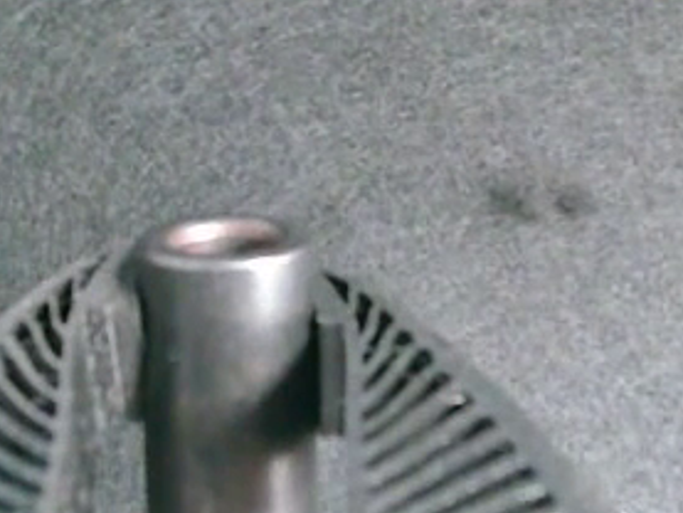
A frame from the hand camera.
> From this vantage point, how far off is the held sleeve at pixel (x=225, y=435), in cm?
12.5 cm
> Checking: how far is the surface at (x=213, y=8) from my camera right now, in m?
0.187 m
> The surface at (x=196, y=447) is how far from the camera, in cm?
12.5 cm
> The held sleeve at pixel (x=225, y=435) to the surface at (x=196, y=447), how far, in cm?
0.4 cm
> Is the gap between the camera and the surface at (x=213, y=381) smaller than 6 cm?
no
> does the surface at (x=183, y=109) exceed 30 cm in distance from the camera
no
